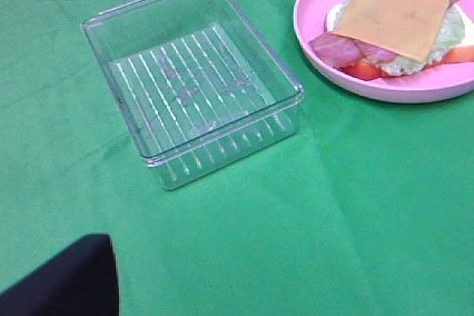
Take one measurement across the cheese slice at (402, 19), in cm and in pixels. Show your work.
Physical span: about 8.9 cm
Edge pixels: (349, 1), (438, 31)
Span in the image = sqrt((438 - 349)^2 + (31 - 1)^2) = 94 px
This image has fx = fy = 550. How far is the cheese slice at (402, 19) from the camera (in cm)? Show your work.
Depth = focal length * physical span / span in the image = 550 * 8.9 / 94 = 52.1 cm
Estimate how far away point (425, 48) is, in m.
0.48
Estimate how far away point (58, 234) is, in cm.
41.6
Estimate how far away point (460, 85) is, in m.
0.45
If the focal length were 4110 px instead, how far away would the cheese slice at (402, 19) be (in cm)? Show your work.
Depth = focal length * physical span / span in the image = 4110 * 8.9 / 94 = 389.1 cm
